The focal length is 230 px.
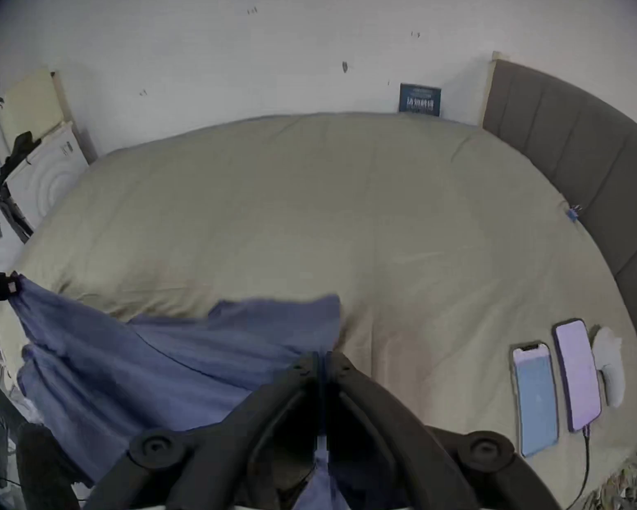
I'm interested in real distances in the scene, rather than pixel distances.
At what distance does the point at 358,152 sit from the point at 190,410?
1.777 ft

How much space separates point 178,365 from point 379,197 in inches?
14.26

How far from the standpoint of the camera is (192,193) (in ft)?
1.437

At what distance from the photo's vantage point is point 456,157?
17.76 inches

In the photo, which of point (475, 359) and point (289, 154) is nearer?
point (475, 359)

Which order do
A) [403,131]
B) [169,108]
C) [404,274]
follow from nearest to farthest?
[404,274]
[403,131]
[169,108]

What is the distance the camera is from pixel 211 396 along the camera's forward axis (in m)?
0.172

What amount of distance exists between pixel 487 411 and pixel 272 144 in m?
0.677

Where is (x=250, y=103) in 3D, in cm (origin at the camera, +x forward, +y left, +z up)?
(81.3, 28.6, 62.7)

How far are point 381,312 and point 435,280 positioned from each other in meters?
0.081

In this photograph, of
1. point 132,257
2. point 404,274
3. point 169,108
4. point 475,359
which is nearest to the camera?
point 475,359

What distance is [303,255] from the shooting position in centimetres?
30.3

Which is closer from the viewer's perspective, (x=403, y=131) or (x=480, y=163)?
(x=480, y=163)

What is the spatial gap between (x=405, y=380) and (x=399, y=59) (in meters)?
0.973

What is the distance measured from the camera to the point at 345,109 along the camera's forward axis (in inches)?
31.92

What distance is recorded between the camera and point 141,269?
309 millimetres

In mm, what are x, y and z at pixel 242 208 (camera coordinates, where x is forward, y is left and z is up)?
(382, 131, 80)

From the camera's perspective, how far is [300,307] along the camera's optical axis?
0.252 meters

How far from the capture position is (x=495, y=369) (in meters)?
0.181

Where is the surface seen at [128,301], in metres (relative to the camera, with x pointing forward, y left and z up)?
(0.270, 0.284, -0.069)

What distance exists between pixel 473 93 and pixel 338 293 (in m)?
1.003

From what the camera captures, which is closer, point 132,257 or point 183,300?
point 183,300

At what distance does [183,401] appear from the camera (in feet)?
0.565
